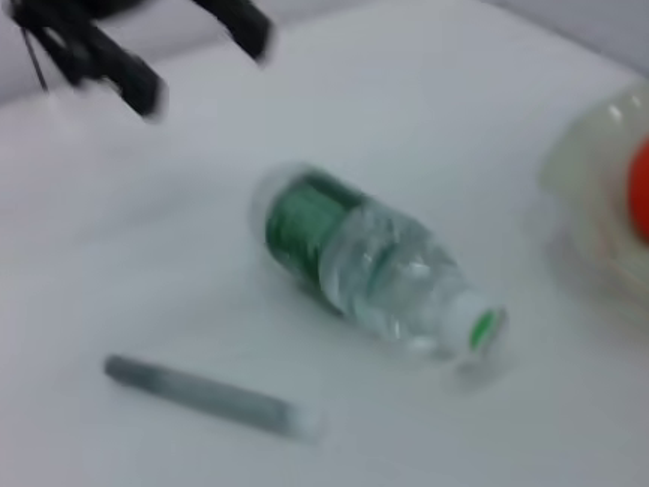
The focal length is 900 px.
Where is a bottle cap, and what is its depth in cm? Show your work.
Location: (472, 322)
Edges: (447, 311), (494, 342)
Apparent span = sqrt((494 - 447)^2 + (342 - 311)^2) = 56 px
True span: about 2.8 cm
Distance from the camera = focal length * true span / apparent span = 900 * 2.8 / 56 = 45.0 cm
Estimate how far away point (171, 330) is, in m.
0.513
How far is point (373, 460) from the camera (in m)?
0.414
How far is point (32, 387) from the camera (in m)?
0.487
